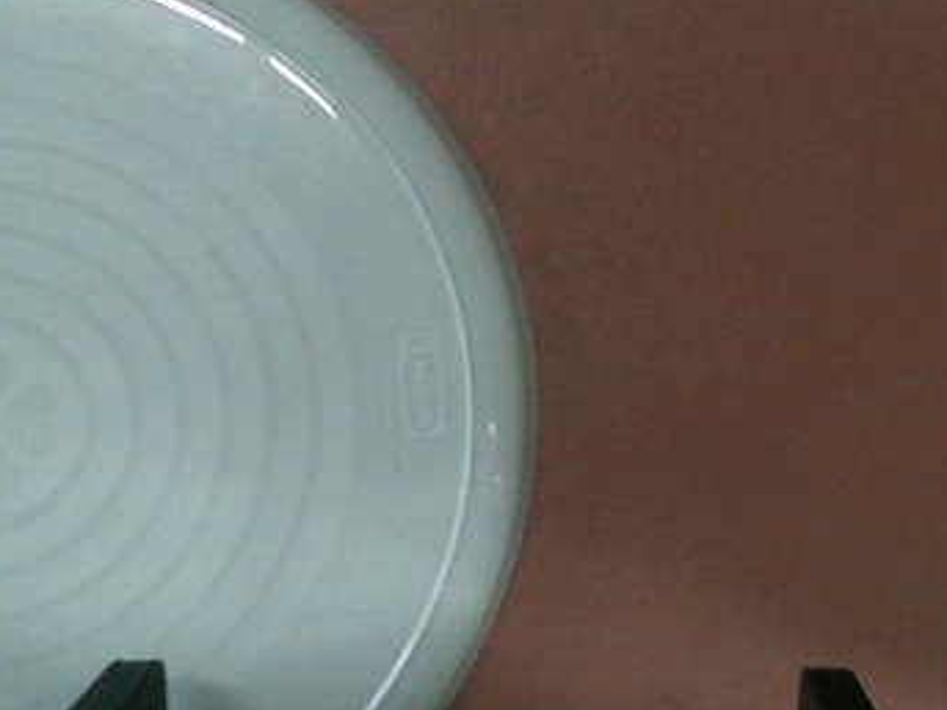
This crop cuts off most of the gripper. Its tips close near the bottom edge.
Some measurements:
[INFO] required vertical gripper shift to the green plate at (23, 413), wrist frame: up 4.0cm
[INFO] the green plate at (23, 413) ahead of fingertips along the tool axis: 1.4cm
[INFO] the green plate at (23, 413) horizontal offset from tool tip: left 7.7cm
